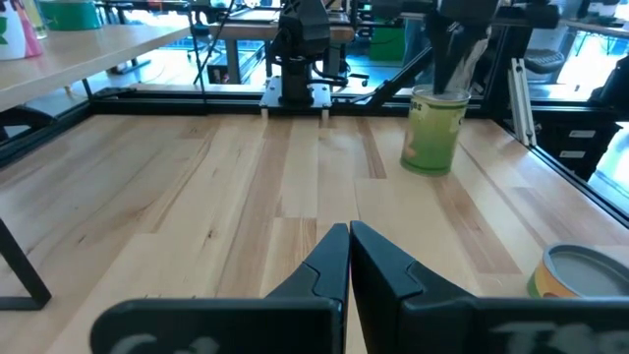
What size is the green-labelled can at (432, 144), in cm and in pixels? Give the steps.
Physical span ~ 9.8 cm
Endpoints: (427, 173), (441, 94)
Span in the image = sqrt((441 - 427)**2 + (173 - 94)**2) = 80 px
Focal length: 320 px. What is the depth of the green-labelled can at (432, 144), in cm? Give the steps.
Depth = focal length * physical span / span in the image = 320 * 9.8 / 80 = 39.2 cm
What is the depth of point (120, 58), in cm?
31.7
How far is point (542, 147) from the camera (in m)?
0.59
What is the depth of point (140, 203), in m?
0.34
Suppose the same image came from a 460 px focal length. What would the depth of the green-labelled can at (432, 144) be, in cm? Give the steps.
Depth = focal length * physical span / span in the image = 460 * 9.8 / 80 = 56.4 cm
